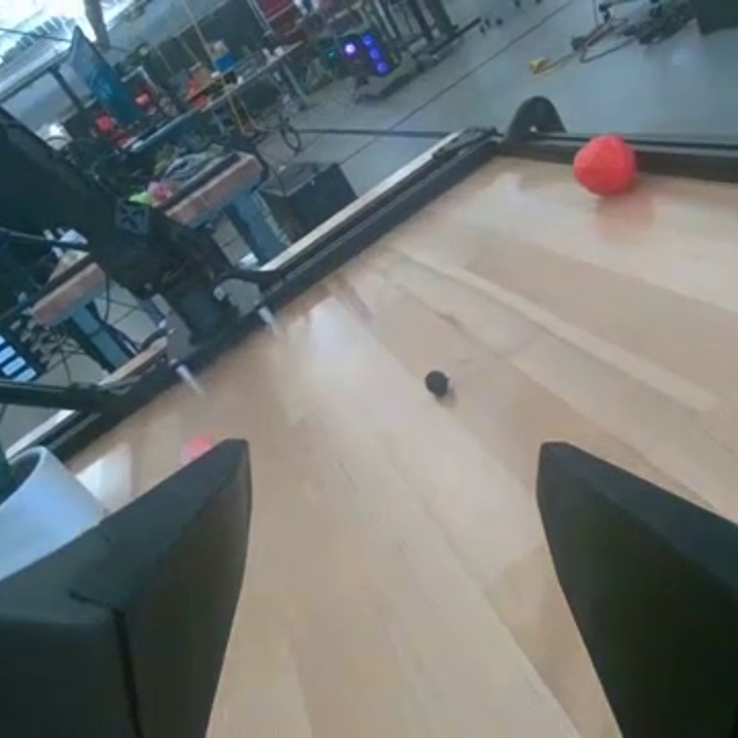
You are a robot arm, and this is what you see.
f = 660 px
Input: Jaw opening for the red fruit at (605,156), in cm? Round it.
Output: 4 cm
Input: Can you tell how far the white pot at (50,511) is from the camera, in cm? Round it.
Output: 51 cm
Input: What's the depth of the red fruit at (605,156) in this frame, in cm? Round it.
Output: 50 cm
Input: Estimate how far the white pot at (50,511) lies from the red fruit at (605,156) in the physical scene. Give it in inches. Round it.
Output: 20 in
